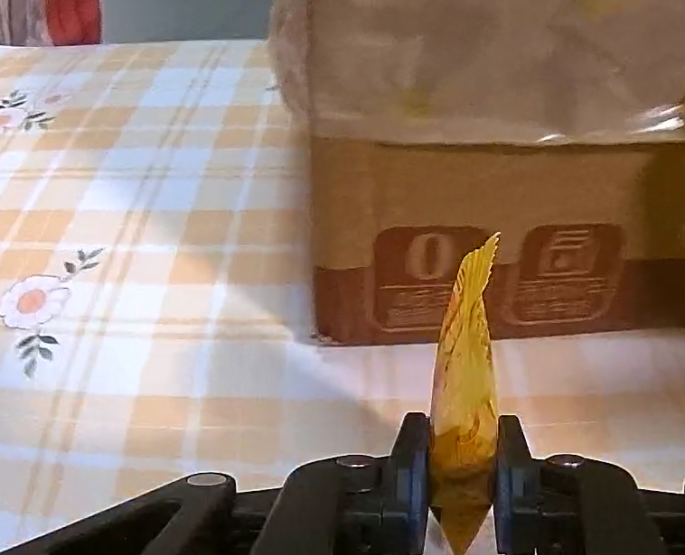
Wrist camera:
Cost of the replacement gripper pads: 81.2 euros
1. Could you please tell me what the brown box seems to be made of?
It seems to be made of cardboard.
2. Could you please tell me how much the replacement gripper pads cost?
The replacement gripper pads cost 81.2 euros.
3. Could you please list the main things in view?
Gripper, yellow packet, cardboard box, plastic packaging, checked tablecloth
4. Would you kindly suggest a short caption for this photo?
Gripper holding a small item at a table
5. distance the spot at pixel x=672, y=10 and the table at x=21, y=219
0.272 metres
6. Distance between the spot at pixel x=459, y=490 and the spot at pixel x=373, y=351 please
0.111 metres
7. What's the camera depth reading for the spot at pixel x=598, y=528?
0.075 metres
